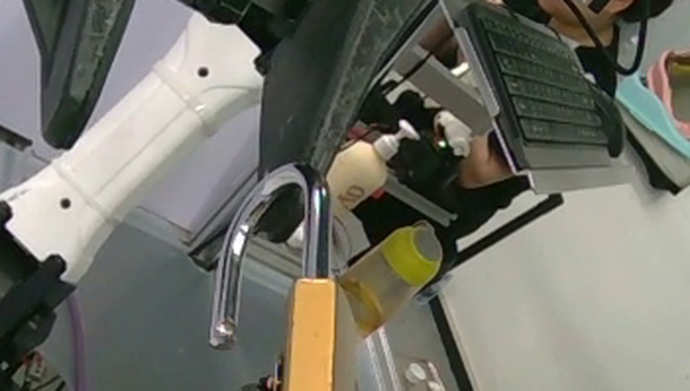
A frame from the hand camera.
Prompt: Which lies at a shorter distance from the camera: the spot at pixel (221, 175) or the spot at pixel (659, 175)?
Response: The spot at pixel (221, 175).

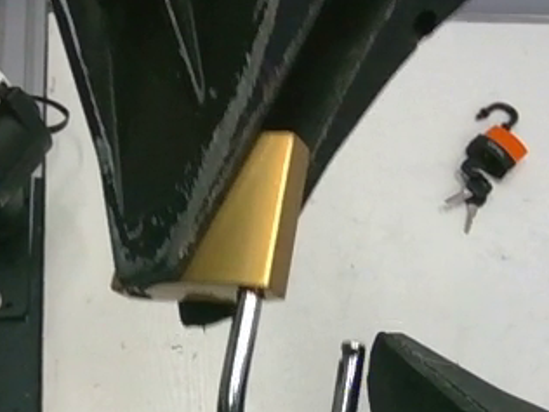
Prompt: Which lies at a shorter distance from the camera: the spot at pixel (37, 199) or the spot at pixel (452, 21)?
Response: The spot at pixel (37, 199).

